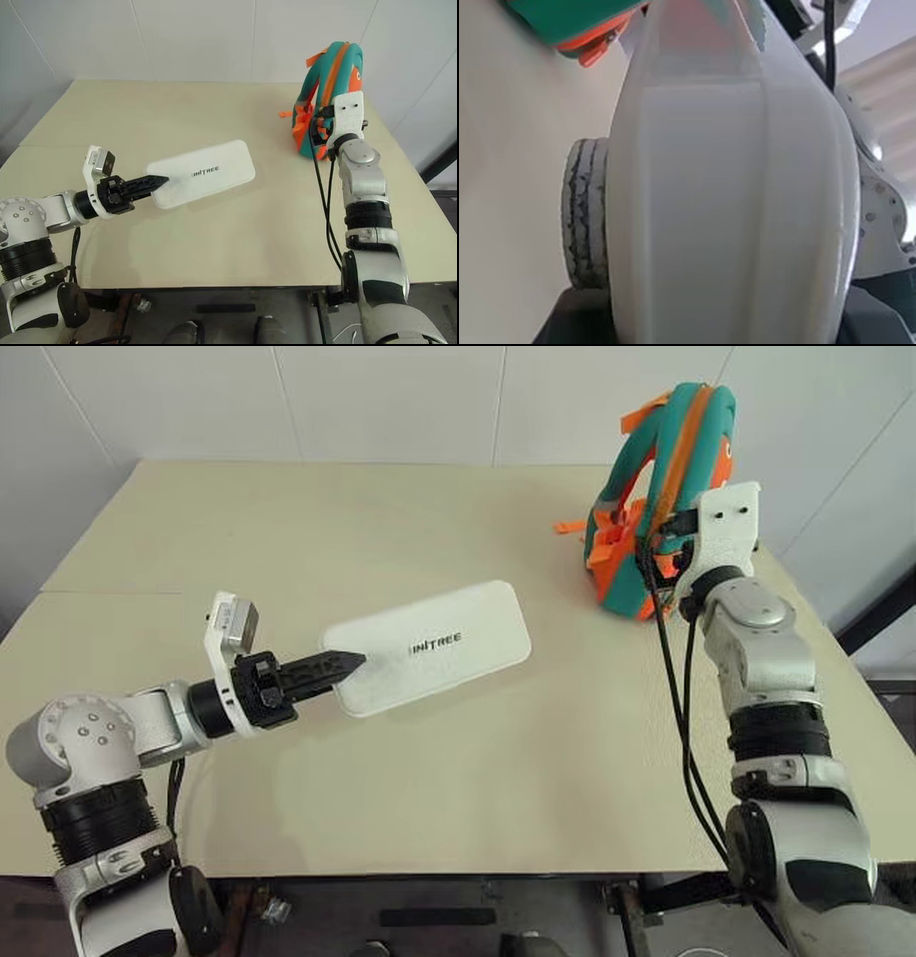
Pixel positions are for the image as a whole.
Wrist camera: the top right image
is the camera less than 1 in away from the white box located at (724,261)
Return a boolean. false
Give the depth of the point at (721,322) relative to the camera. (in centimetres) about 6.2 cm
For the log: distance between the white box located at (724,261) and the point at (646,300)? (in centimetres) about 0.9 cm
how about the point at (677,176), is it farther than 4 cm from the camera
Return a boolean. true
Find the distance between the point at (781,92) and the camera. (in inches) about 2.5 in
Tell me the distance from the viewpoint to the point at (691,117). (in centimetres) about 6.2 cm
